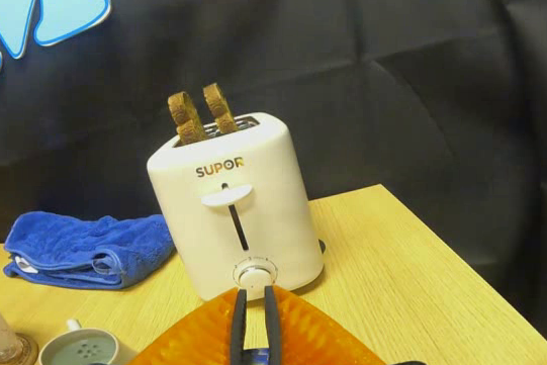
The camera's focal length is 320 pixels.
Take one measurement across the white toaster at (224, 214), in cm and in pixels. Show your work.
Real span ≈ 11.6 cm
Endpoints: (170, 232), (305, 189)
Span in the image = sqrt((305 - 170)^2 + (232 - 189)^2) = 142 px
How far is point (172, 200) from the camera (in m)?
0.240
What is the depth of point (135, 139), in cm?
47.1
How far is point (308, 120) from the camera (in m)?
0.479
